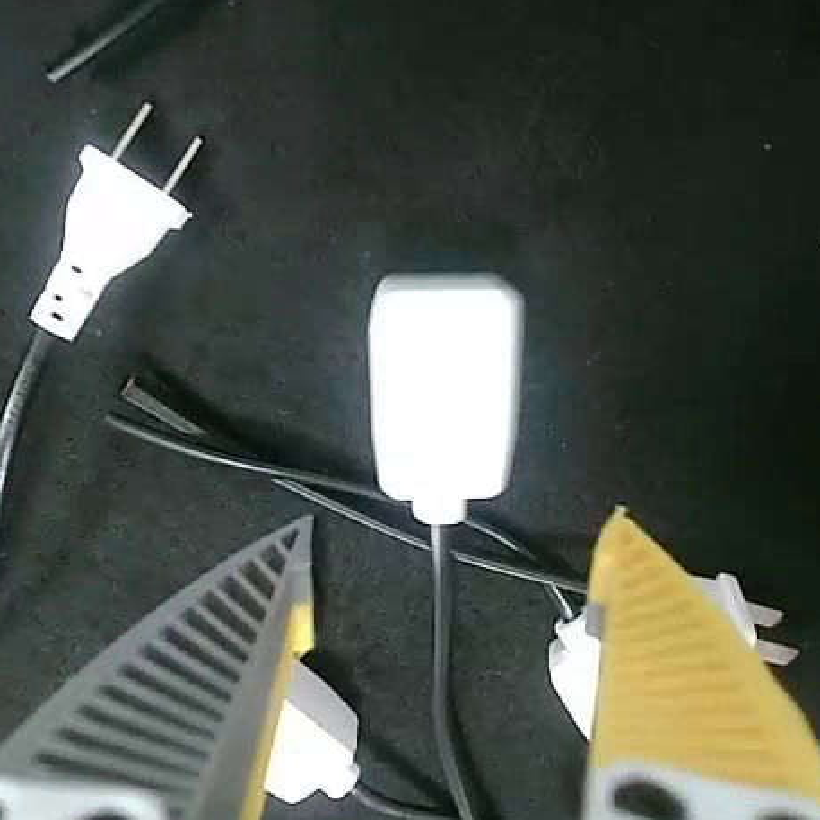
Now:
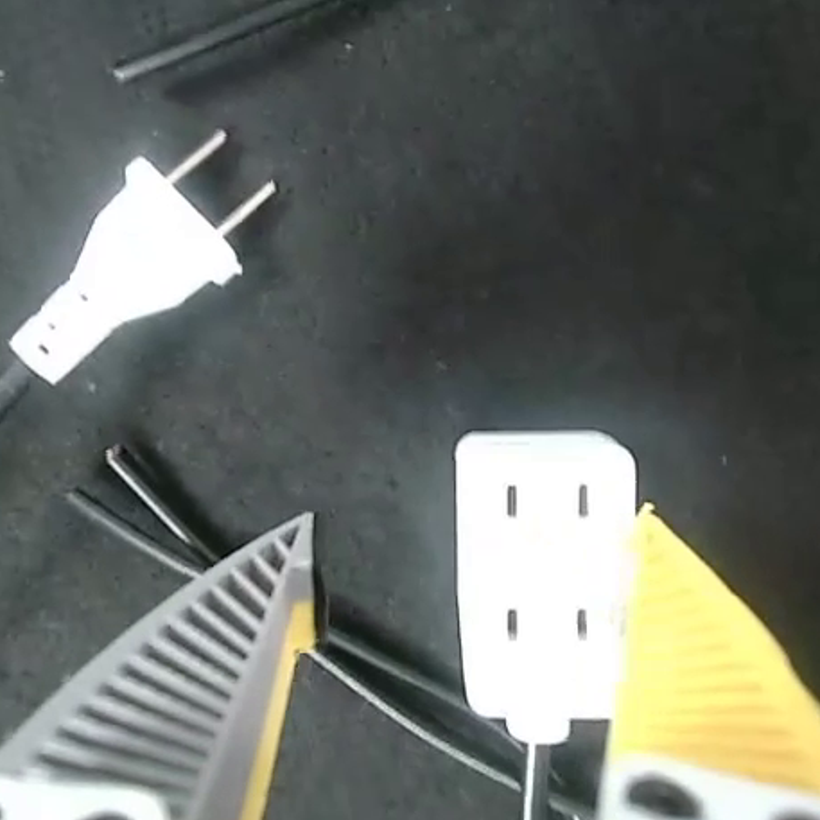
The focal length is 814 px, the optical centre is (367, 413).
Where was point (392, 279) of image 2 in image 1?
[314, 192]
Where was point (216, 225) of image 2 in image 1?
[161, 186]
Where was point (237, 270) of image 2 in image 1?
[189, 215]
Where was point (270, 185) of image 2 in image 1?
[196, 141]
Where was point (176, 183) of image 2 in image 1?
[121, 159]
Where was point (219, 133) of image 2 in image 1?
[145, 106]
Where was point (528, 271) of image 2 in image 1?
[423, 162]
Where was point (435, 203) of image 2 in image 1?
[334, 121]
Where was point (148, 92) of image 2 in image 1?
[78, 79]
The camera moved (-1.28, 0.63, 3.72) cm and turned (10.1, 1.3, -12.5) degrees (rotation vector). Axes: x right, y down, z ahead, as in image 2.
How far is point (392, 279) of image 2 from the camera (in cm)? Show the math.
In image 1: (314, 192)
Lens distortion: small
Corrected for the turn = (314, 192) rotated by (-10.1, -1.3, 12.5) degrees = (330, 331)
Shift in x = 330 - 392 = -62 px
Pixels from centre = 330 - 367 = -37 px
Depth = (focal length * move right - pixels from centre * move ahead) / shift = (814 * (-1.28) - (-37) * 3.72) / (-62) = (-1041.92 - (-137.64)) / (-62) = -904.28 / (-62) = 14.6 cm
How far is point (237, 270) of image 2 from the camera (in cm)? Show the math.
In image 1: (189, 215)
Lens distortion: small
Corrected for the turn = (189, 215) rotated by (-10.1, -1.3, 12.5) degrees = (206, 326)
Shift in y = 326 - 270 = 56 px
Pixels from centre = 326 - 413 = -87 px
Depth = (focal length * move down - pixels from centre * move ahead) / shift = (814 * 0.63 - (-87) * 3.72) / 56 = (512.82 - (-323.64)) / 56 = 836.46 / 56 = 14.9 cm
